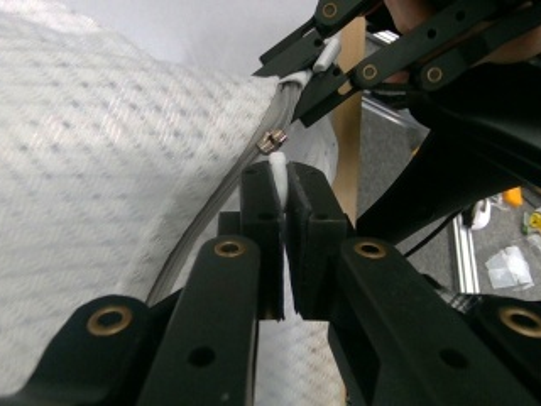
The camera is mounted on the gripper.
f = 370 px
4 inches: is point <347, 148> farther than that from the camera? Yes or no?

yes

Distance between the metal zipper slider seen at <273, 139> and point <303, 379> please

3.9 inches

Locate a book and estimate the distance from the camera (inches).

not visible

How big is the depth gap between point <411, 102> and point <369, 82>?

2.7 inches

